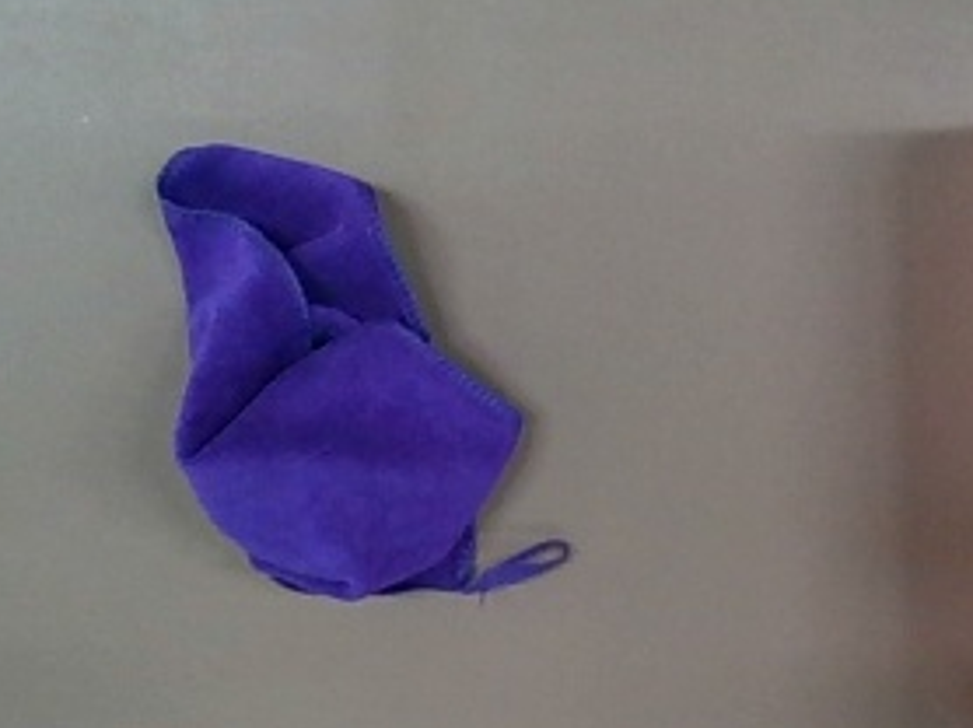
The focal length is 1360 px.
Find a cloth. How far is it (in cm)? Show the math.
Position in the image: (330, 428)
Endpoints: (257, 151), (401, 594)
Apparent span = sqrt((401 - 257)^2 + (594 - 151)^2) = 466 px
True span ≈ 18.6 cm
Depth = focal length * true span / apparent span = 1360 * 18.6 / 466 = 54.3 cm
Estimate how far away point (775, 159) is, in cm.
54.8
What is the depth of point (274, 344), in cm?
52.5
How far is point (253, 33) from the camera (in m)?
0.538
